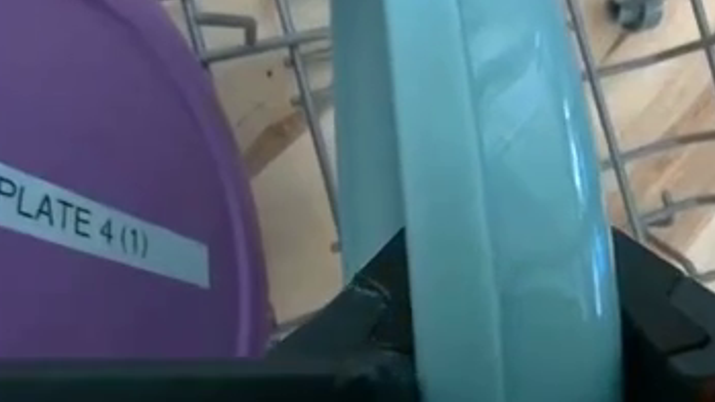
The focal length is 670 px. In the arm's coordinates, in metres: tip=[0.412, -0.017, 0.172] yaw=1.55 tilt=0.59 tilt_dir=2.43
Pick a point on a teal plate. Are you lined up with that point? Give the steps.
Teal plate: pixel (470, 124)
Where the gripper would land: (292, 196)
Offset right in the picture ≈ -0.024 m, ignoring height (the point only appears right of the landing spot because of the viewpoint)
Offset up in the picture ≈ 0.013 m
Picture right, in the arm's axes = (cos(yaw), sin(yaw)) = (cos(1.55), sin(1.55)) = (0.021, 1.000)
Picture up, in the arm's axes = (-sin(yaw), cos(yaw)) = (-1.000, 0.021)
Move = offset right * picture right + offset up * picture up = -0.024 * (0.021, 1.000) + 0.013 * (-1.000, 0.021) = (-0.014, -0.024) m
Goal = tip + move = (0.412, -0.017) + (-0.014, -0.024) = (0.398, -0.041) m
Distance to move = sqrt((-0.014)^2 + (-0.024)^2) = 0.028 m
Lined up (within 0.02 m)? 0.028 >= 0.02, so no
